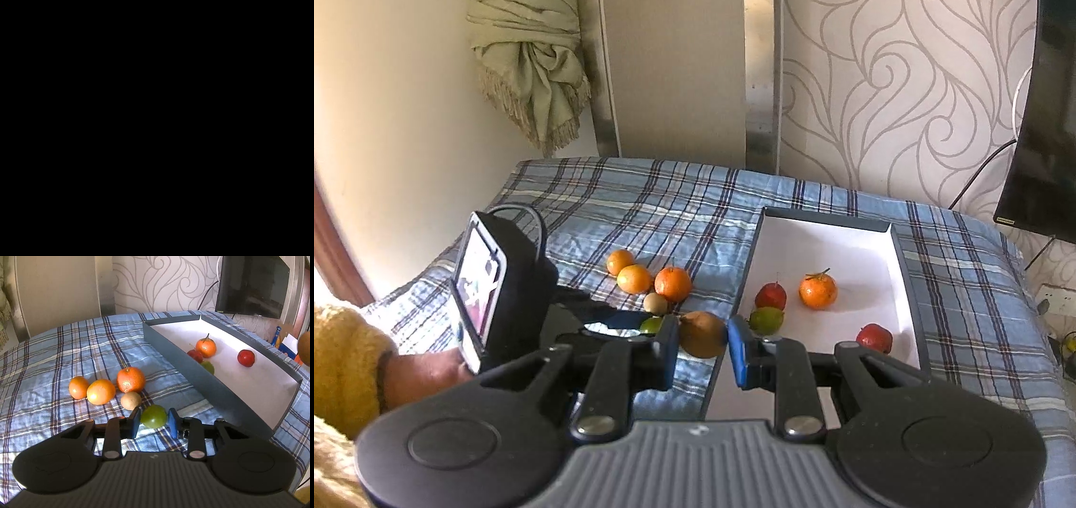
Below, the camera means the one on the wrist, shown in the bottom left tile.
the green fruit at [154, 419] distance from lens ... 13.9 cm
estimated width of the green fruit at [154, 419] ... 2.7 cm
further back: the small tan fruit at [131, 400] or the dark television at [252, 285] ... the dark television
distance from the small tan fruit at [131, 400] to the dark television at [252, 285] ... 86.5 cm
